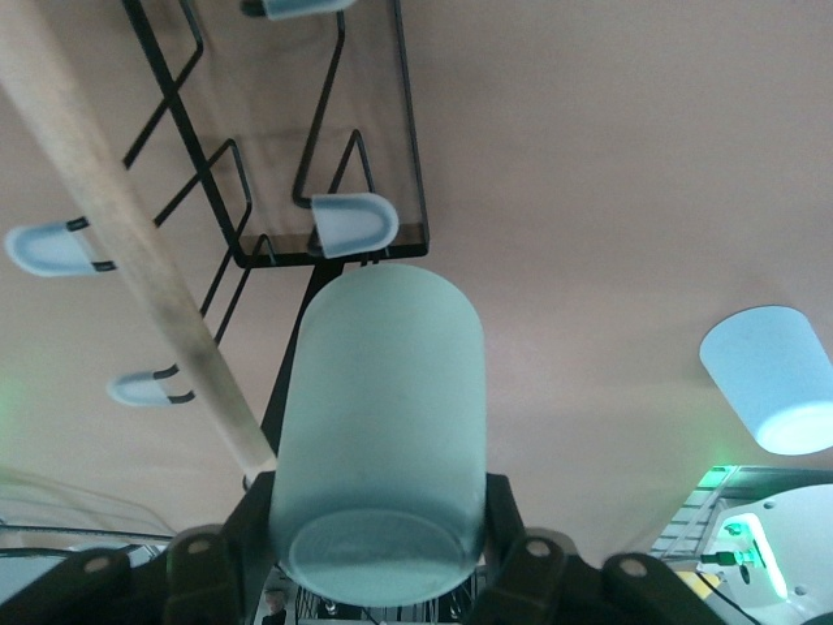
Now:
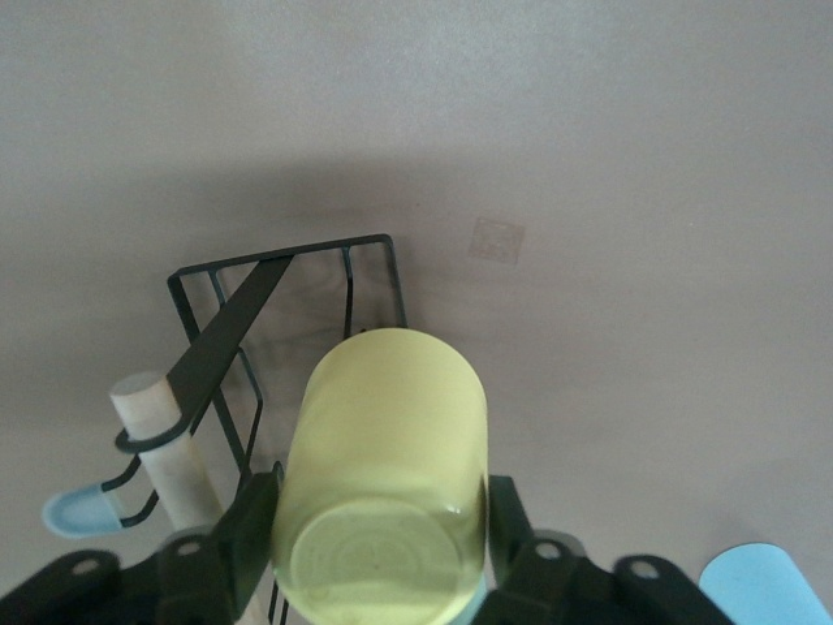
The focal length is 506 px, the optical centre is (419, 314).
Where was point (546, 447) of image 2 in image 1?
[556, 160]
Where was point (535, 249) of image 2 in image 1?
out of view
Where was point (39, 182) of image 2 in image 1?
out of view
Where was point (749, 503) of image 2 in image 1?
[783, 257]
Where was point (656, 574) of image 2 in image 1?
on the gripper
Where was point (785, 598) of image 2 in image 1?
[794, 355]
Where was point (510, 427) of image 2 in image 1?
[515, 128]
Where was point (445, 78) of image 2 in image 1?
out of view
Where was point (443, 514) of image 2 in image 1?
moved
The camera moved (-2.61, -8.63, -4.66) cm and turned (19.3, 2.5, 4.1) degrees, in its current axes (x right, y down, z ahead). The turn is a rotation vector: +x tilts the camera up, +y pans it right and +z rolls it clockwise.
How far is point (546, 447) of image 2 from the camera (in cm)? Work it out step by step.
Match in image 1: (556, 160)
Lens distortion: small
Without the rotation = (556, 160) rotated by (-19.3, -2.5, -4.1) degrees = (522, 327)
Parallax in y = 327 - 447 = -120 px
Pixels from centre = 327 - 314 = 13 px
Depth = (focal length * move down - pixels from centre * move ahead) / parallax = (506 * (-8.63) - 13 * (-4.66)) / (-120) = (-4366.78 - (-60.58)) / (-120) = -4306.2 / (-120) = 35.9 cm
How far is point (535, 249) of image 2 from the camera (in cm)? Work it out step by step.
Match in image 1: out of view, so can't triangulate
Depth ≈ 29.9 cm
